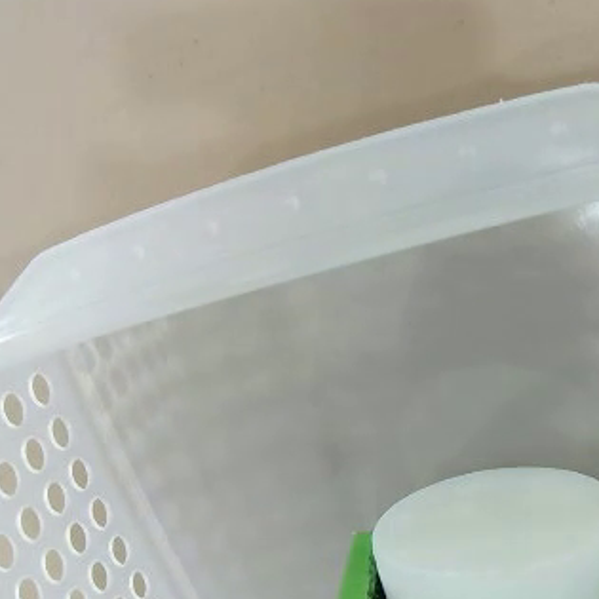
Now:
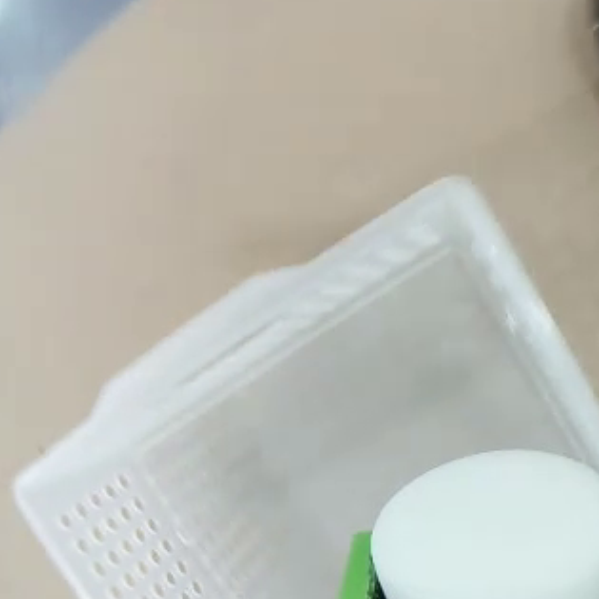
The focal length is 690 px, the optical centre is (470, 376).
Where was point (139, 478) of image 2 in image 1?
[70, 385]
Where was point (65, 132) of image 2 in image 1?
out of view
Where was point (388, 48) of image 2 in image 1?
out of view
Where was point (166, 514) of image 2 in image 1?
[107, 454]
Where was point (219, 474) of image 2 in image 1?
[219, 415]
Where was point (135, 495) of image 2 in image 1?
[59, 419]
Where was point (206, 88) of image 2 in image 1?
out of view
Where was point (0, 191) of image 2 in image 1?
out of view
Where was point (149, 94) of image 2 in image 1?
out of view
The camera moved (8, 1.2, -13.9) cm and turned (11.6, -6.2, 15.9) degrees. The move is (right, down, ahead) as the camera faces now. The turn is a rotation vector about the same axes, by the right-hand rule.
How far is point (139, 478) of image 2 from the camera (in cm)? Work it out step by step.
Same point in image 1: (70, 385)
Lens distortion: too large to triangulate
Depth by eye ≈ 29.9 cm
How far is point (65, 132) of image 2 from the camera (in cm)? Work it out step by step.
Same point in image 1: out of view, so can't triangulate
Depth by eye ≈ 27.3 cm
